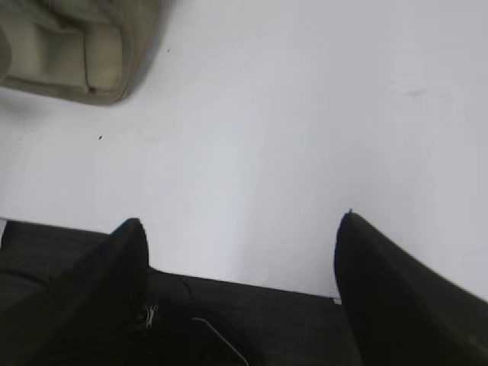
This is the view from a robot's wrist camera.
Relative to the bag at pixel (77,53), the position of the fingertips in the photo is lower.
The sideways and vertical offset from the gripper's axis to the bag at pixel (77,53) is 11.0cm to the left and 3.8cm up.
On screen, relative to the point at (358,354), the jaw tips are higher.
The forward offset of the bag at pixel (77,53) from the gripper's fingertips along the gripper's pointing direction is 17.2cm.
